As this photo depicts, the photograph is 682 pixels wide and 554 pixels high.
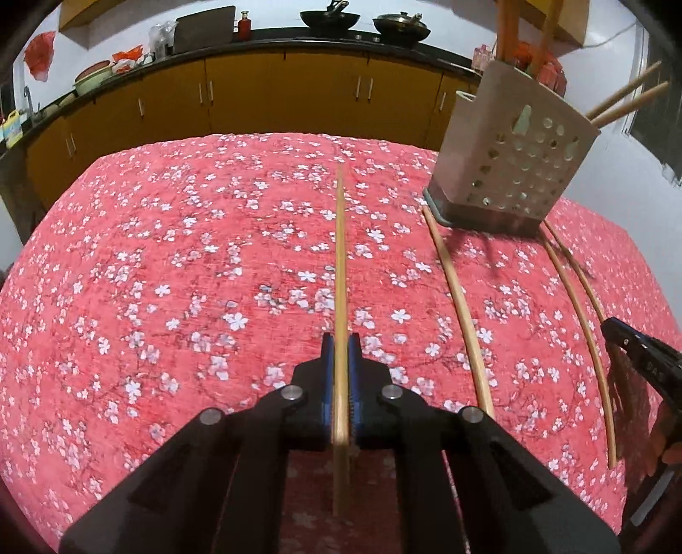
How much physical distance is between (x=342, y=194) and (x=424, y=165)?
126 mm

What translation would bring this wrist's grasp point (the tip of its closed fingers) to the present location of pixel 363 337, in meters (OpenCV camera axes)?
(0.013, -0.003, 0.006)

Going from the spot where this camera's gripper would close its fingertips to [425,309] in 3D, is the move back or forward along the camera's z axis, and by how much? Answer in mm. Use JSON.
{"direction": "forward", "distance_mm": 21}

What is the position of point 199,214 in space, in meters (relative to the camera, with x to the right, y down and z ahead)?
(-0.112, -0.051, 0.183)

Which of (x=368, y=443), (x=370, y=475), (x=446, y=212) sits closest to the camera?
(x=368, y=443)

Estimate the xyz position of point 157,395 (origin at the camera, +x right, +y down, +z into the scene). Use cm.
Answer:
(-9.2, 5.9, 9.8)

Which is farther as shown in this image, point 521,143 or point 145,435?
point 521,143

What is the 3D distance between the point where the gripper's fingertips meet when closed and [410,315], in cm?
4.6

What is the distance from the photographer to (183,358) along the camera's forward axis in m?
0.114

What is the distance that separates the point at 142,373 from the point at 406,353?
143 mm

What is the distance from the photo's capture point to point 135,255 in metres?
0.150

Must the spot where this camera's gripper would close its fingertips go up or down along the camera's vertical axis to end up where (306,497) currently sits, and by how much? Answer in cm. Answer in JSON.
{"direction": "down", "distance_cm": 6.0}

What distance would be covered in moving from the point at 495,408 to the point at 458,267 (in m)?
0.102

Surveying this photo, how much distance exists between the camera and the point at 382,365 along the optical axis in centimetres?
9.6

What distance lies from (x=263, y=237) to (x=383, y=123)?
50.05 inches

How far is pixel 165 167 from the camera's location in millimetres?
226

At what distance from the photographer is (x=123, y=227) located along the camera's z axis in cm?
16.5

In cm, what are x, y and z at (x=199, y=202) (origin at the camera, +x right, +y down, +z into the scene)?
(-11.8, -6.3, 19.1)

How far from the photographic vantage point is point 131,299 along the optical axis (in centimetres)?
12.8

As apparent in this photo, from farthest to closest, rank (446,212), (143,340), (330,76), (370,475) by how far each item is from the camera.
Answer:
(330,76) > (446,212) > (143,340) > (370,475)

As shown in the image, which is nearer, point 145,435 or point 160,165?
point 145,435

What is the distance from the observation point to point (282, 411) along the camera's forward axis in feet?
0.228

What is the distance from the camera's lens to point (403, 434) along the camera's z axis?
0.061m

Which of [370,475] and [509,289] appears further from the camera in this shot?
[509,289]

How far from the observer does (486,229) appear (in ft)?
0.696

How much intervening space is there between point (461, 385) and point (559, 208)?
0.377 meters

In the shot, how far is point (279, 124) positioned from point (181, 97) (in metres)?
0.552
